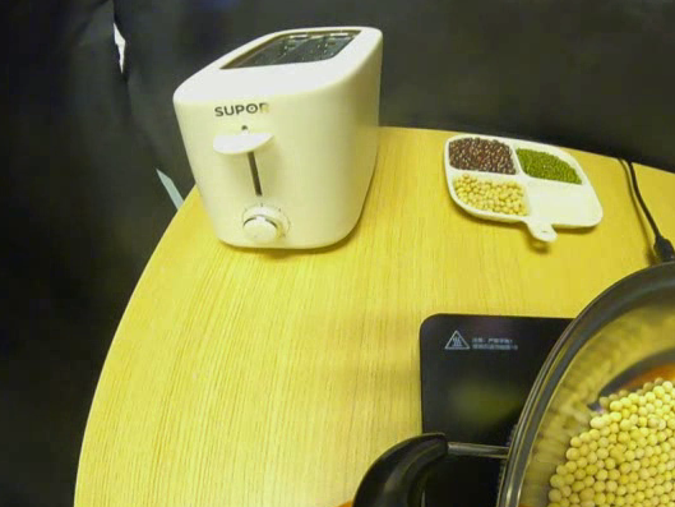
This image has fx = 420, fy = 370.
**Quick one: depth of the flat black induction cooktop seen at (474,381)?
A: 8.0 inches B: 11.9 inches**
A

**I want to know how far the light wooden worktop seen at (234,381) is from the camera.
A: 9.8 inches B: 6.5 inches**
A

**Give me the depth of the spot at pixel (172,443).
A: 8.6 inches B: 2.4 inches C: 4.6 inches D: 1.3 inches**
A

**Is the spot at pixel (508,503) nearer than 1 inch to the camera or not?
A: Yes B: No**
B

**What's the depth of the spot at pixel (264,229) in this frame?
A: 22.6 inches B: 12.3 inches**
B

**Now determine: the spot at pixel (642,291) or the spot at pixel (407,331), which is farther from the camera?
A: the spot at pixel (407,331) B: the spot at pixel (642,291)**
A

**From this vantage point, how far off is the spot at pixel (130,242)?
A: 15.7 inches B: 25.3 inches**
B

